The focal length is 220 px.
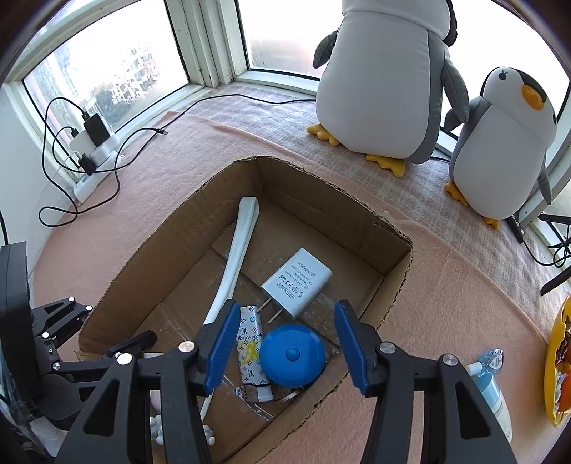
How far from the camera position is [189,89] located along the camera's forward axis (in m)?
0.407

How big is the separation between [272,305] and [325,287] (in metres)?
0.049

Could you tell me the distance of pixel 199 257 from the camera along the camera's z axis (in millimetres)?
209

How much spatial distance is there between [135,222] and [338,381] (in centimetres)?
29.6

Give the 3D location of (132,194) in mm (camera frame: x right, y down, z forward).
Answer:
(-240, -84, 274)

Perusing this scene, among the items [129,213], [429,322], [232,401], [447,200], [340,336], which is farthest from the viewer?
[129,213]

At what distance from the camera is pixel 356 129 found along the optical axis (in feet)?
0.776

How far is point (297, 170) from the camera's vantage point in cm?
17.2

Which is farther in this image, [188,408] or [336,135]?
[336,135]

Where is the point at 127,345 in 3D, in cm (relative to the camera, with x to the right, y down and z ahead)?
(-13.4, 8.1, 13.6)

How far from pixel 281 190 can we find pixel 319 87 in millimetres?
168

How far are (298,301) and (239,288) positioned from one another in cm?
6.2

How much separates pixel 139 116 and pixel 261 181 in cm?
43.1

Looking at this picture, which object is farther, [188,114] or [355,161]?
[188,114]

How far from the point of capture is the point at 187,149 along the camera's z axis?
0.999ft

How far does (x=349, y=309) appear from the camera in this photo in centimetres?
10.5

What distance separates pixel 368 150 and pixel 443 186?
118mm

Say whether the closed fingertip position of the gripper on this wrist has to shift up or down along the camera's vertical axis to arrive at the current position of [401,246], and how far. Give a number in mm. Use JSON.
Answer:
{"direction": "up", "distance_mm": 38}

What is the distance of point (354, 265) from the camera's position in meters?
0.193

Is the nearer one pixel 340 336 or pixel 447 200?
pixel 340 336

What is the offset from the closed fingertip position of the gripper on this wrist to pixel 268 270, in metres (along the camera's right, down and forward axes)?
(-0.017, -0.017, 0.067)

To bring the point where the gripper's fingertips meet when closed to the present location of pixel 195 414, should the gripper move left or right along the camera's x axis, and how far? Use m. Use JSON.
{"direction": "left", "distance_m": 0.028}

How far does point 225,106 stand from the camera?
367mm

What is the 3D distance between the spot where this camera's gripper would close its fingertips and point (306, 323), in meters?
0.053

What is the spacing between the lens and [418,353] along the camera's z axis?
0.513ft

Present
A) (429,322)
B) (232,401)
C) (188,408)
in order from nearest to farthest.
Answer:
(188,408) → (232,401) → (429,322)

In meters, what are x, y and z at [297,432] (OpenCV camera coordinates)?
(0.009, 0.153, 0.136)
